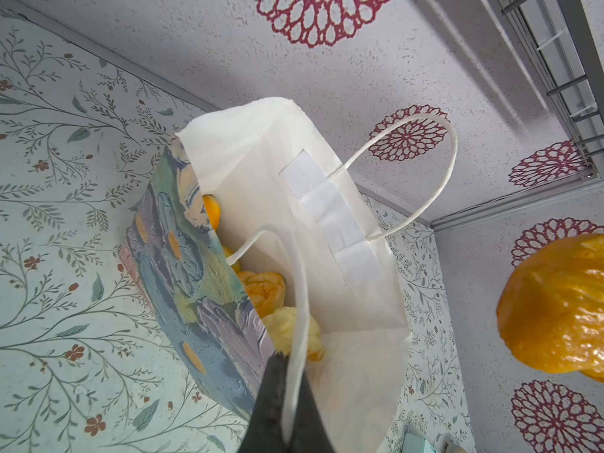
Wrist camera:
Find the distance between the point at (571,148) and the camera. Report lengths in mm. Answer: 646 mm
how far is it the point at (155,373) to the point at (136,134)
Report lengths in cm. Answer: 32.4 cm
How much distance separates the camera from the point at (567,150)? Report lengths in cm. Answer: 64.9 cm
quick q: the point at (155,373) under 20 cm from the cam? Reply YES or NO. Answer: NO
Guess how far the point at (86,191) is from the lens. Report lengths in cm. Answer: 31.5 cm
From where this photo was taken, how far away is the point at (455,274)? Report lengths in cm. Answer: 90.5 cm
